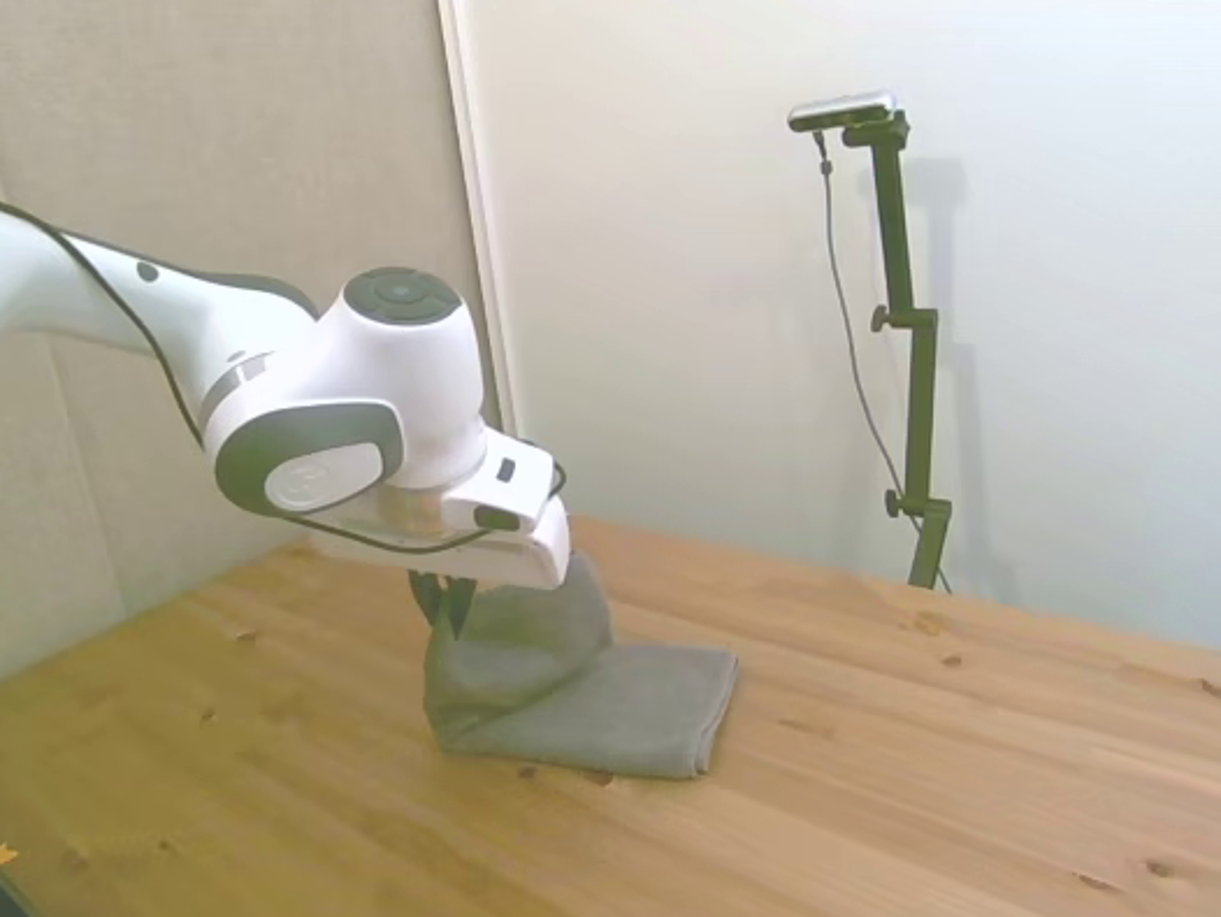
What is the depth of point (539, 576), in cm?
67.5
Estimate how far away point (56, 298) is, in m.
0.52
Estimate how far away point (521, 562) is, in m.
0.67
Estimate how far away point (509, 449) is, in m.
0.65
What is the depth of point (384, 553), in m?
0.70
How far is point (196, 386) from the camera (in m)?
0.57
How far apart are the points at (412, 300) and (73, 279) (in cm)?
19.1
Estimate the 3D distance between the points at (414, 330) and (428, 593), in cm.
28.2
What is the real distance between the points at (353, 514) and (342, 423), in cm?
17.0
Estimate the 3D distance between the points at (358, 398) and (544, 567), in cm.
21.1
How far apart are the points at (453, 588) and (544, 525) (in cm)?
12.3
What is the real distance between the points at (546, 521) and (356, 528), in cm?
14.9
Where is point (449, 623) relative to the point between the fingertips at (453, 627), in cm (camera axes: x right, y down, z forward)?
-0.3, -0.6, -0.8
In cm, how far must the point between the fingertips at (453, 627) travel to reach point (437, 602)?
5.0
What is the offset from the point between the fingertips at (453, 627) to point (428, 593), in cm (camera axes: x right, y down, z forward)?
-1.6, -4.0, -4.4
